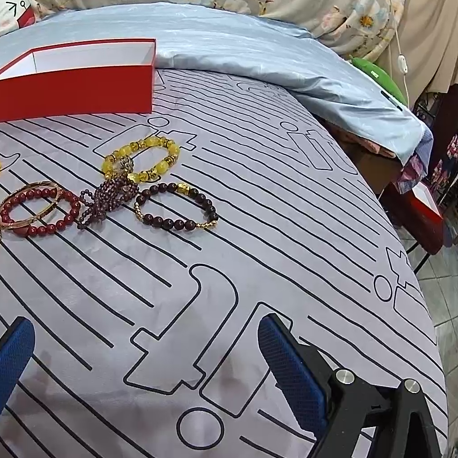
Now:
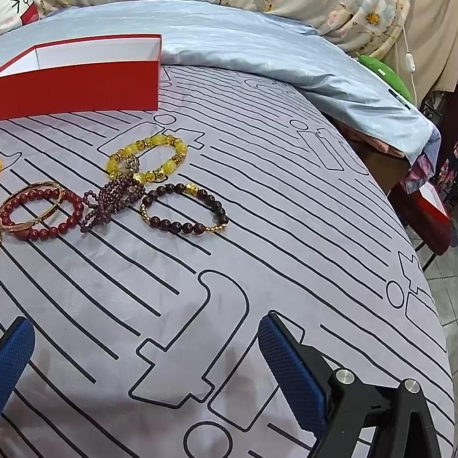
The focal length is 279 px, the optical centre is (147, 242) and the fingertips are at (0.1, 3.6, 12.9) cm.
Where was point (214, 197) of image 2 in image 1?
[205, 195]
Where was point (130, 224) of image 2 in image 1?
[124, 221]
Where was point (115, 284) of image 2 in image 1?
[110, 278]
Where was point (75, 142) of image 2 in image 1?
[71, 144]
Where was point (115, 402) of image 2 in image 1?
[110, 389]
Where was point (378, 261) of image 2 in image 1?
[366, 257]
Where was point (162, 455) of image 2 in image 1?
[156, 441]
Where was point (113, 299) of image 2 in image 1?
[108, 291]
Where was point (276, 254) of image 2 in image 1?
[265, 249]
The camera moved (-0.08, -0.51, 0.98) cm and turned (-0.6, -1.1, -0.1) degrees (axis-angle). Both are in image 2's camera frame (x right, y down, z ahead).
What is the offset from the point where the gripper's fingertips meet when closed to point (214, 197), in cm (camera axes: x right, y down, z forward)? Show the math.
In image 1: (205, 195)
Lens distortion: small
Corrected for the turn = (205, 195) rotated by (0.6, 1.1, 0.1) degrees = (211, 192)
Disparity in y = 192 - 197 = -5 px, too small to triangulate
Depth ≈ 21.5 cm
Right of the camera ≈ 5.4 cm
Down from the camera ≈ -3.6 cm
Offset = (right, down, depth) - fingertips = (5.4, -3.6, 21.5) - (0.1, 3.6, 12.9) = (5.3, -7.2, 8.6) cm
Is that point where the fingertips would close? no
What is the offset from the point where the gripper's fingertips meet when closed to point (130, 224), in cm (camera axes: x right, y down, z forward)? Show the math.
In image 1: (124, 221)
Lens distortion: small
Corrected for the turn = (124, 221) rotated by (0.6, 1.1, 0.1) degrees = (129, 218)
Disparity in y = 218 - 224 = -6 px, too small to triangulate
Depth ≈ 20.7 cm
Right of the camera = (x - centre x) · depth / focal length = (130 - 147) · 20.7 / 279 = -1.3 cm
Down from the camera = (y - centre y) · depth / focal length = (224 - 242) · 20.7 / 279 = -1.3 cm
Offset = (right, down, depth) - fingertips = (-1.3, -1.3, 20.7) - (0.1, 3.6, 12.9) = (-1.4, -4.9, 7.8) cm
Is that point where the fingertips would close? no
